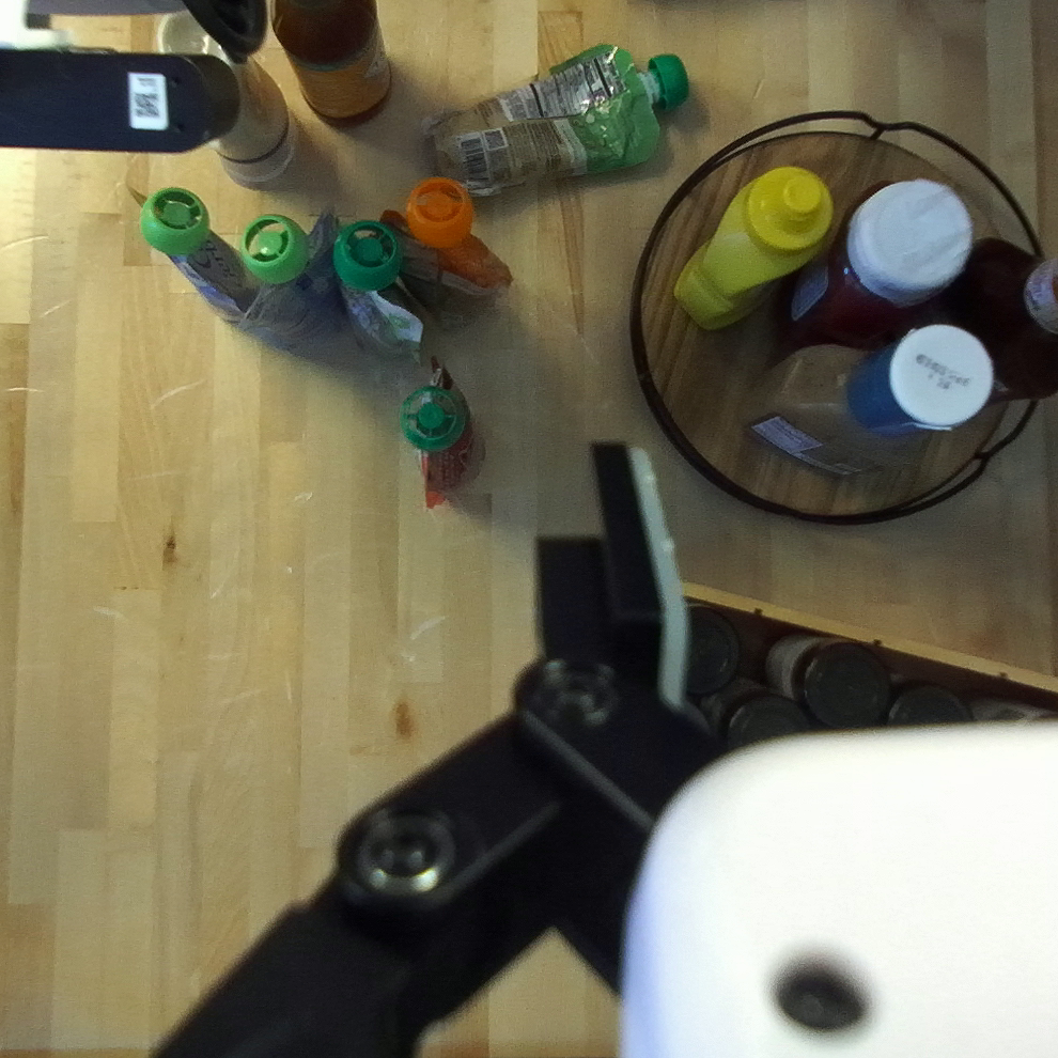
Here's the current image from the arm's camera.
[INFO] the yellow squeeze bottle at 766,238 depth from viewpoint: 53cm
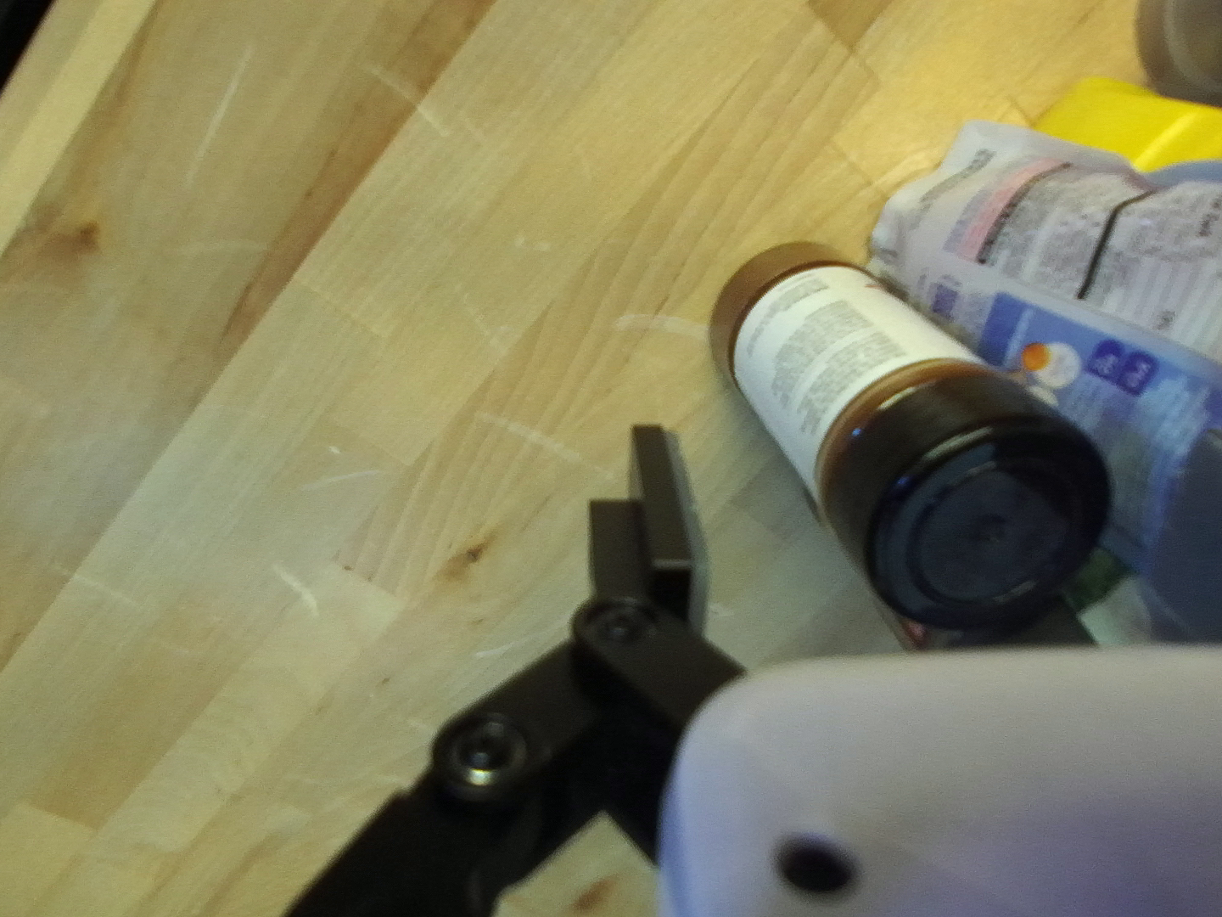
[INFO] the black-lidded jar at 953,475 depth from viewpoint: 15cm
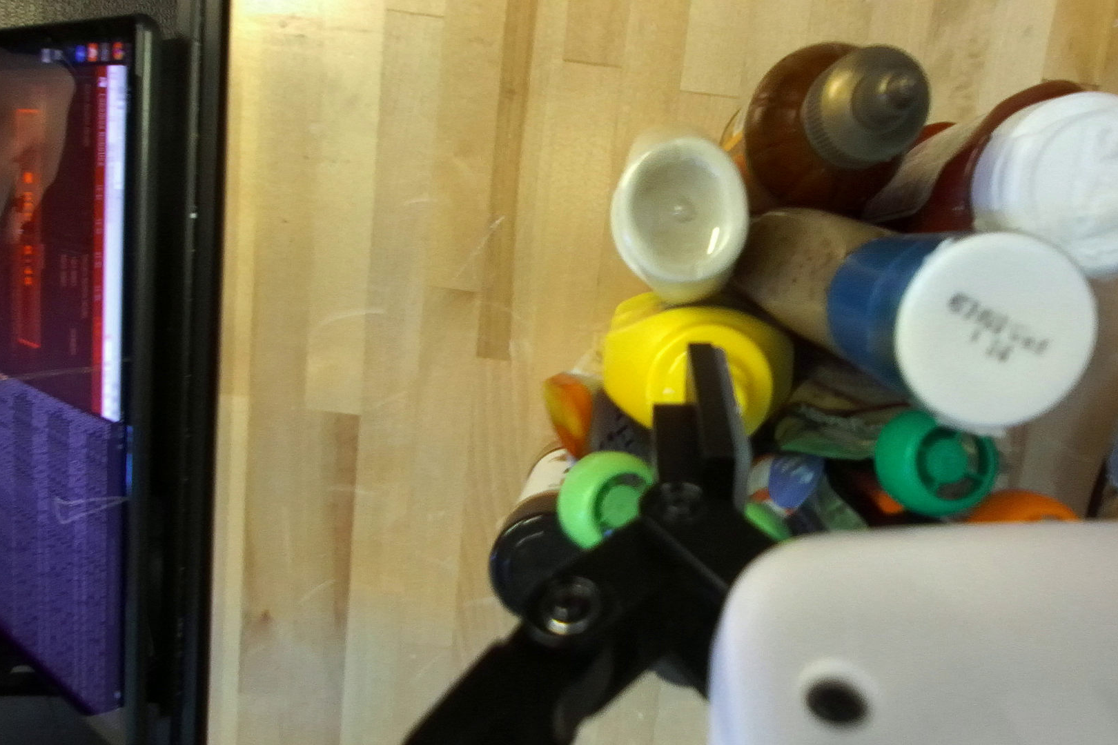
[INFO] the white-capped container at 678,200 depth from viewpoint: 22cm
